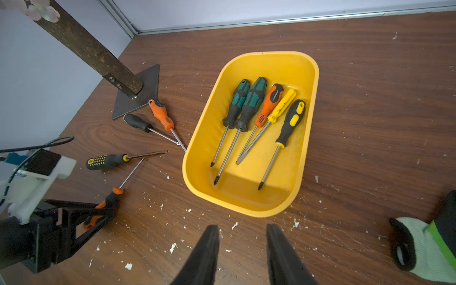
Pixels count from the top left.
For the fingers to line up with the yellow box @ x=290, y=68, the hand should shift 88 mm right.
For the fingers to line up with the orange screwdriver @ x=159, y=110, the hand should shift 186 mm left.
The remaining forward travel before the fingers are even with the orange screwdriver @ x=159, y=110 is 300 mm.
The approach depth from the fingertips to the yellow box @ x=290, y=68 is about 243 mm.
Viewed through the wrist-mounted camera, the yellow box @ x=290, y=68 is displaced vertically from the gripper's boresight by 72 mm up.
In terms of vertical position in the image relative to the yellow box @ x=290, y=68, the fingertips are further down.
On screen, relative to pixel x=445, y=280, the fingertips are higher.
